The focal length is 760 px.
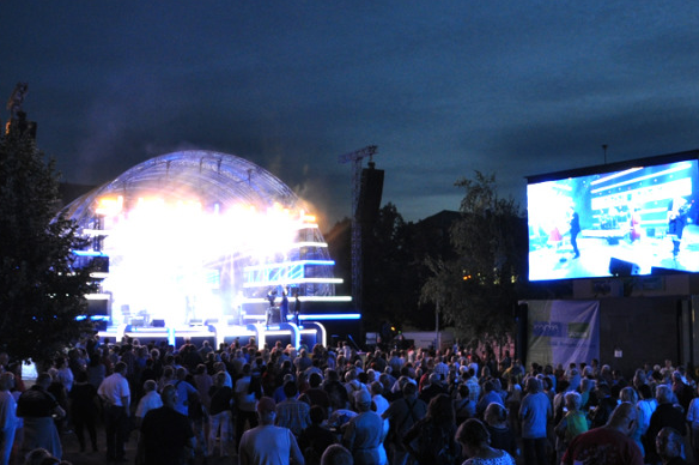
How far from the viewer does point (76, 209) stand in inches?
1416

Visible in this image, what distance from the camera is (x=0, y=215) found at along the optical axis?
16.3 metres

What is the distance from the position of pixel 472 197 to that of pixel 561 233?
9261 mm

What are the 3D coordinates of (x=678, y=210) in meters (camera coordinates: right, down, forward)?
(10.44, -0.70, 23.75)

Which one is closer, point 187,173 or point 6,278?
point 6,278

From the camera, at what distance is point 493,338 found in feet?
118

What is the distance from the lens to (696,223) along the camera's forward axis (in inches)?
918

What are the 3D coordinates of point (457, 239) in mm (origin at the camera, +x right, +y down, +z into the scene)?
(5221, 317, 36357)

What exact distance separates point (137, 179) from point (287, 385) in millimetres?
31732

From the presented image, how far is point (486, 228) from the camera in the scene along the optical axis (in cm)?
3568

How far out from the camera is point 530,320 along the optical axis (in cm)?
2684

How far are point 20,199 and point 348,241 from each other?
1933 inches

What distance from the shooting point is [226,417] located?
13.5 metres

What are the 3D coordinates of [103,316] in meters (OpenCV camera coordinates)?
(-10.03, 3.44, 31.35)

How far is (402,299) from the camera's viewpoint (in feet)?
184

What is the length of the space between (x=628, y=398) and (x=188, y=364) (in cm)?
1082

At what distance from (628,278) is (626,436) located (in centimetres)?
2098

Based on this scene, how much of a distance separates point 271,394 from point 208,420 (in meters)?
1.58

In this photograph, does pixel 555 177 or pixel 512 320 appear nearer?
pixel 555 177

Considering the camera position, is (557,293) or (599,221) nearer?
(599,221)

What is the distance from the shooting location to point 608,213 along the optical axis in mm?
25680

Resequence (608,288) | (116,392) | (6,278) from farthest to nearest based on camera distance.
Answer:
(608,288), (6,278), (116,392)

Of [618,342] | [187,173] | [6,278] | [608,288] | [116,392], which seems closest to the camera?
[116,392]
